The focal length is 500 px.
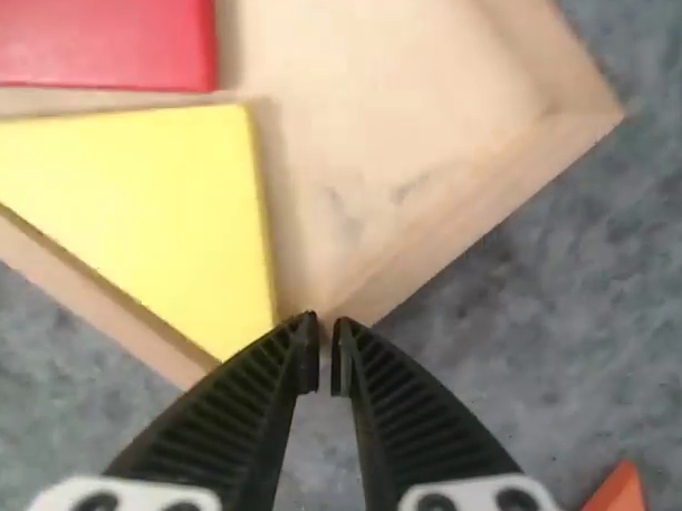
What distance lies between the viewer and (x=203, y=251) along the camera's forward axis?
121 mm

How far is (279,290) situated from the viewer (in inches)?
5.09

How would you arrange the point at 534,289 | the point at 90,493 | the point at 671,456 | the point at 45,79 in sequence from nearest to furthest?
the point at 90,493, the point at 45,79, the point at 534,289, the point at 671,456

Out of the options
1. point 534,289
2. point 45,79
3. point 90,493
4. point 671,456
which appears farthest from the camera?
point 671,456

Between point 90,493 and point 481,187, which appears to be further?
point 481,187

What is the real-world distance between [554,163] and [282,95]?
0.200ft

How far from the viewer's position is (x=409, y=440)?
0.088 m

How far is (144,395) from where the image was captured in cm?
14.3

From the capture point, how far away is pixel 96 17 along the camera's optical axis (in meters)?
0.096

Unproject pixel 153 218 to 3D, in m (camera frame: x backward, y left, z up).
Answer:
(-0.117, 0.043, 0.009)

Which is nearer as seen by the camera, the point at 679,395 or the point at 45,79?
the point at 45,79

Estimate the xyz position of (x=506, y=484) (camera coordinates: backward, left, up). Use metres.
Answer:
(-0.076, -0.025, -0.035)

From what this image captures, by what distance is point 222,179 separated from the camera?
0.374 ft

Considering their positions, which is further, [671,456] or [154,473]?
[671,456]

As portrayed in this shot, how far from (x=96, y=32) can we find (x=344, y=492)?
139 millimetres

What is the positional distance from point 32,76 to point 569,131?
0.358 ft

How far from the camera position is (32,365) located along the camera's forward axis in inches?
5.46

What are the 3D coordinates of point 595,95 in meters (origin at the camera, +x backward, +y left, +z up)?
(-0.102, -0.053, 0.033)

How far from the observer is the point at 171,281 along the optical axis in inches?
4.86

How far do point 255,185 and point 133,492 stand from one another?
0.065 metres

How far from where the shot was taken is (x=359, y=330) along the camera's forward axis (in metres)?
0.119

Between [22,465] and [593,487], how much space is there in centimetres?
17.3

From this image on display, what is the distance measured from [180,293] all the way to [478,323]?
3.04 inches
